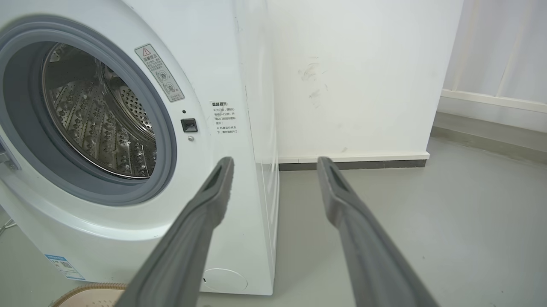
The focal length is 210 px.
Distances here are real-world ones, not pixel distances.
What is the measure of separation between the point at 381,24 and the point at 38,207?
3.694ft

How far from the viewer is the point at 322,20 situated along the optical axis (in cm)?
76.2

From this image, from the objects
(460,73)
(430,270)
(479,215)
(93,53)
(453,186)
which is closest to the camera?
(93,53)

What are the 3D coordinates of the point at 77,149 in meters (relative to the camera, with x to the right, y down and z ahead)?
(-0.470, -0.004, 0.495)

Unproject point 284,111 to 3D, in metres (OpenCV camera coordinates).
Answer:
(0.055, -0.173, 0.935)

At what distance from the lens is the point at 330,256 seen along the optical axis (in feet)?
2.095

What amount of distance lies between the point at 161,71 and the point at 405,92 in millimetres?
898

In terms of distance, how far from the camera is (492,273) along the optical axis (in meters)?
0.533

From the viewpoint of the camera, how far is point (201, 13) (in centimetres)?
24.5

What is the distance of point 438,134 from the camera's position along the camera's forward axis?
4.135ft

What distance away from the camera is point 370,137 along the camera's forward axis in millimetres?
949

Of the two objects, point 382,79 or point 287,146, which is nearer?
point 382,79

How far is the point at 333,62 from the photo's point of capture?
0.826m

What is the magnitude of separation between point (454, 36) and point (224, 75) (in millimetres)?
916

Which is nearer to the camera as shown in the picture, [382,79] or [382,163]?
[382,79]

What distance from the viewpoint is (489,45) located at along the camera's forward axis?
110.4 centimetres

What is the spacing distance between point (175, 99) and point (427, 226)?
0.838 meters

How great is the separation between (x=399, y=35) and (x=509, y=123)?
107.4cm

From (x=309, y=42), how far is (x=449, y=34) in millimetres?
511

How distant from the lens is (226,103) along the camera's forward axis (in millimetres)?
295

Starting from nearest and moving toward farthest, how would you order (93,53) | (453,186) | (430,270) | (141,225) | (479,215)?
(93,53)
(141,225)
(430,270)
(479,215)
(453,186)

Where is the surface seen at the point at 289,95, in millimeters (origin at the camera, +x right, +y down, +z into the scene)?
(71, -238, 901)

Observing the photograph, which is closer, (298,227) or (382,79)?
(298,227)
